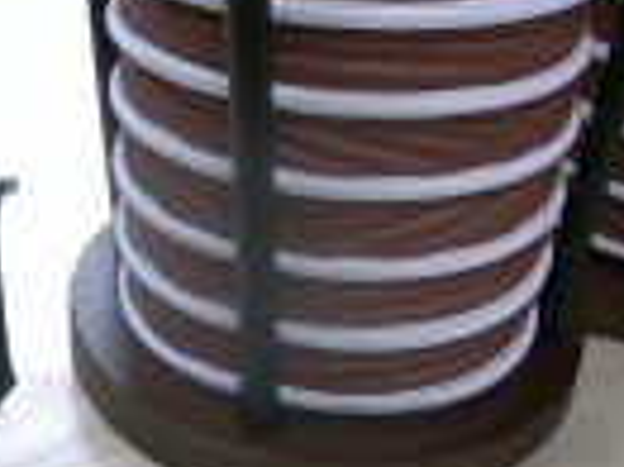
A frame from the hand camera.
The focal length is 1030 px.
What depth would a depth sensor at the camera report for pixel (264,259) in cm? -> 16.4
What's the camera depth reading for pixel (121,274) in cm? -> 21.0
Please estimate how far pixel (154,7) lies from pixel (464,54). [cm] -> 5.0
